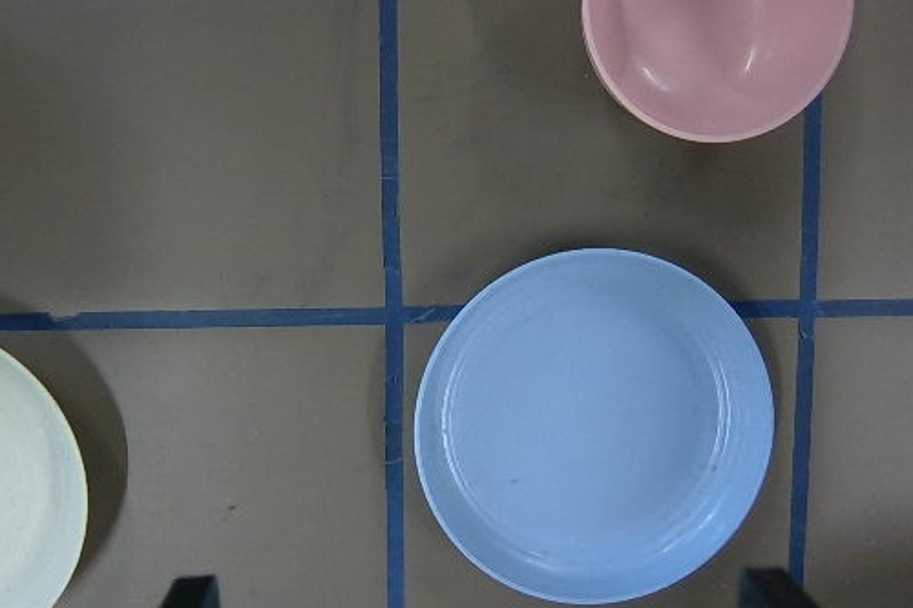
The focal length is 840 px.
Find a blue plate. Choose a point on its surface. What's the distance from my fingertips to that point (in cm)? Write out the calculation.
Where the fingertips would meet: at (475, 596), depth ≈ 16.0 cm
Blue plate: at (596, 404), depth ≈ 49.3 cm
Forward = object depth - fingertip depth = 49.3 - 16.0 = 33.3 cm
Right of the fingertips ≈ 9.3 cm
Down from the fingertips ≈ 1.3 cm
Straight-line distance = sqrt(forward^2 + right^2 + down^2) = sqrt(33.3^2 + 9.3^2 + 1.3^2) = 34.6 cm
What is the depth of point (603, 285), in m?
0.48
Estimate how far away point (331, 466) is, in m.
0.49
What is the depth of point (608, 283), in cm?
47.9
